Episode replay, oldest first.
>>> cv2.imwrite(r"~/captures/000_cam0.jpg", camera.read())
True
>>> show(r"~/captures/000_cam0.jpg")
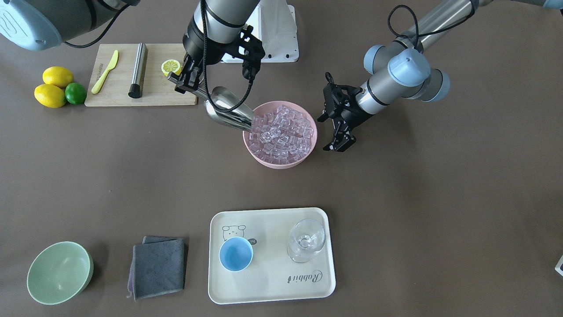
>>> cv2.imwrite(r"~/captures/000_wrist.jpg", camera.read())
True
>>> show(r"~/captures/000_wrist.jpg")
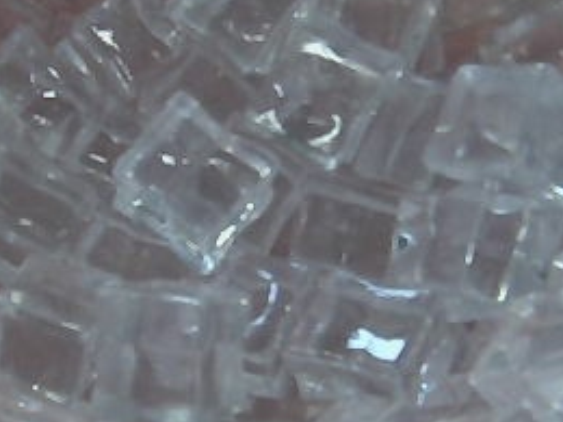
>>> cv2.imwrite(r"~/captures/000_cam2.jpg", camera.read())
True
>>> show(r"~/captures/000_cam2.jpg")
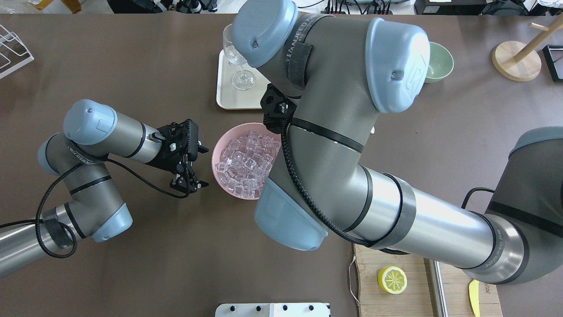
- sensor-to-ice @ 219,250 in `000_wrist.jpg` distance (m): 0.192
